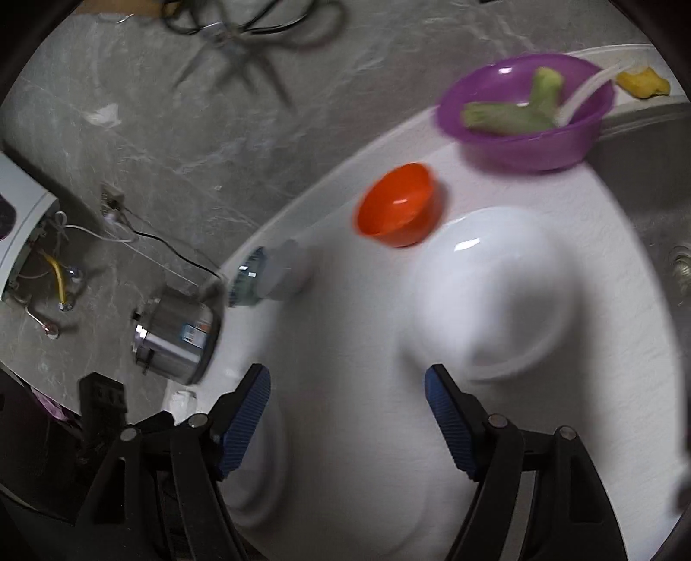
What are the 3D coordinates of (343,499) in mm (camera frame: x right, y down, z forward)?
(-4, 178, 183)

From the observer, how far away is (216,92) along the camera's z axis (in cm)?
26.7

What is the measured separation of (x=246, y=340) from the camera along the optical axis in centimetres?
46.9

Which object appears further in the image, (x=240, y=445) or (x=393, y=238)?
(x=393, y=238)

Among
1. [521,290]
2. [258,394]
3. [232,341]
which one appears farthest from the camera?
[232,341]

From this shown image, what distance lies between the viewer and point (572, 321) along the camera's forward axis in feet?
0.420

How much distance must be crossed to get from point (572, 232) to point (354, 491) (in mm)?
277

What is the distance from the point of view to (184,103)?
0.899ft

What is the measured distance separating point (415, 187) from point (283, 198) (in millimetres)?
269

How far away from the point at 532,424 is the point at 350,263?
0.904 ft

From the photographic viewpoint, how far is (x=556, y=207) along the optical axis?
0.539ft

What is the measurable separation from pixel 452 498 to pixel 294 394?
0.712 ft

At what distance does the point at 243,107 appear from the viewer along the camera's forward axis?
29.6 centimetres

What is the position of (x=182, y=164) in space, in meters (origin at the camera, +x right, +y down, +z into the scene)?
(-0.314, -0.254, 0.384)

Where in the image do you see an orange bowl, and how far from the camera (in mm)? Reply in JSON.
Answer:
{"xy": [397, 205], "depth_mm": 306}

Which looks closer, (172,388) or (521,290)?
(521,290)

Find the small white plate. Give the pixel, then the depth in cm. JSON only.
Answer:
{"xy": [492, 294], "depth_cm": 18.4}

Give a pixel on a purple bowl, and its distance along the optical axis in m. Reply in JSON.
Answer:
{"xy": [536, 152], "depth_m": 0.149}

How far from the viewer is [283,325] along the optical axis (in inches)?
15.43

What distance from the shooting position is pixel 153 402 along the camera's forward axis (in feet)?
1.959
